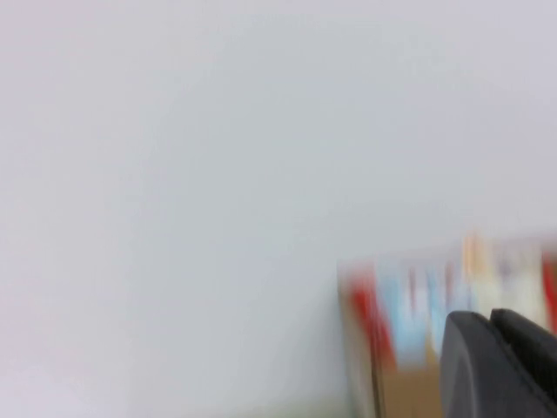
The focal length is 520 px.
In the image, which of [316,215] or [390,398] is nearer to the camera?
[390,398]

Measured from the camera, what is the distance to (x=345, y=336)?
64.1 cm

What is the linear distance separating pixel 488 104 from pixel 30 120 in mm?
534

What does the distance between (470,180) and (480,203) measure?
32 millimetres

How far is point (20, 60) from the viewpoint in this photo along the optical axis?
1.954ft

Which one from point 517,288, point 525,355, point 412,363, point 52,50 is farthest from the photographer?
point 52,50

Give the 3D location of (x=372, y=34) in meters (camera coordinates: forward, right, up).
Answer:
(0.608, 0.112, 0.210)

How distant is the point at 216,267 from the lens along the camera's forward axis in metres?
0.651

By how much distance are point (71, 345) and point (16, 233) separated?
153 mm

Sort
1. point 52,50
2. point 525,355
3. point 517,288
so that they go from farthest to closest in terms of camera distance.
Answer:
1. point 52,50
2. point 517,288
3. point 525,355

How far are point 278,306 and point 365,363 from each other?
212 millimetres

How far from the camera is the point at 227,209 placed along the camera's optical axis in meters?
0.637

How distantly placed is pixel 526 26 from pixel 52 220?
60.0cm

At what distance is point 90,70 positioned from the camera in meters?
0.601

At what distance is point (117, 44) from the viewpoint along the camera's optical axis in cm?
59.8

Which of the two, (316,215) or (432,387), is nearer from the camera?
(432,387)

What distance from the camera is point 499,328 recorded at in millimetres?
102

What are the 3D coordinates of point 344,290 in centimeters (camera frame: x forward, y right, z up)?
(61.4, 8.1, -8.7)

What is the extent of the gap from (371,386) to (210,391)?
29.1 cm

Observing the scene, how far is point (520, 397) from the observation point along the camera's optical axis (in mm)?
77

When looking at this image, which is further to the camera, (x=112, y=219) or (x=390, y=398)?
(x=112, y=219)

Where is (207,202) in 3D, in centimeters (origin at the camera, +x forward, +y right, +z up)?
(63.4, -8.2, 1.7)

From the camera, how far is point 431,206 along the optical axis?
2.121ft
